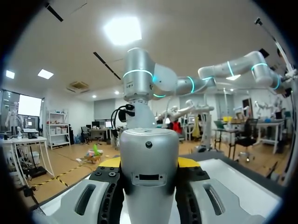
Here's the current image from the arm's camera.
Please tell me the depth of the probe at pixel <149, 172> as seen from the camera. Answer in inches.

around 2.6 in

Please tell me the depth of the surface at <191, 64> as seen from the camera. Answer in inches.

around 100.8 in

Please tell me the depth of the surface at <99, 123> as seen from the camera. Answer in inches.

around 186.8 in

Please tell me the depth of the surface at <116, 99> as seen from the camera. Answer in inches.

around 196.5 in

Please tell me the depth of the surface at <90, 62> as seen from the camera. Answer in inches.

around 80.3 in

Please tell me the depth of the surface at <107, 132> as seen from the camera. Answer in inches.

around 182.1 in

